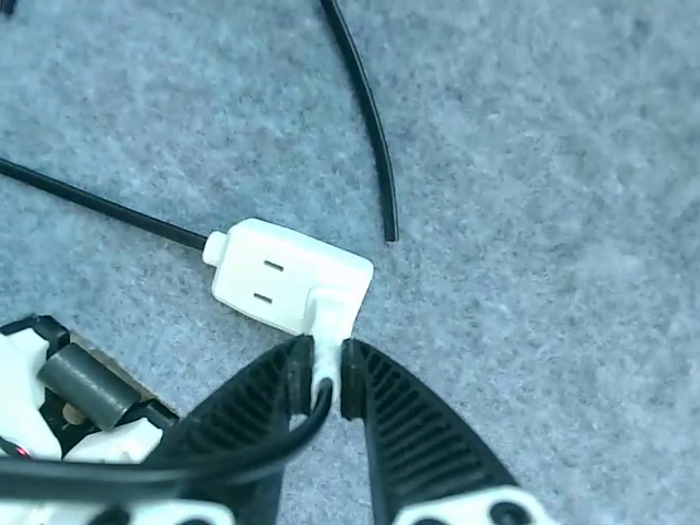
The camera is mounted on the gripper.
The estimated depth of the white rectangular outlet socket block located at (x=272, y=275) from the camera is 6.2 inches.
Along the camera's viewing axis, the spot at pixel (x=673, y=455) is 7.2 inches out.
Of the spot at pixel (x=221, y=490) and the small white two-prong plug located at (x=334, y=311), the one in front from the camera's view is the spot at pixel (x=221, y=490).
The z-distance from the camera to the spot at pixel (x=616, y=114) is 6.1 inches.
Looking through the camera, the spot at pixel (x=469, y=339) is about 6.9 inches away.
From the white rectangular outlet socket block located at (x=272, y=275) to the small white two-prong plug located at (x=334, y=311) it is 0.9 inches.
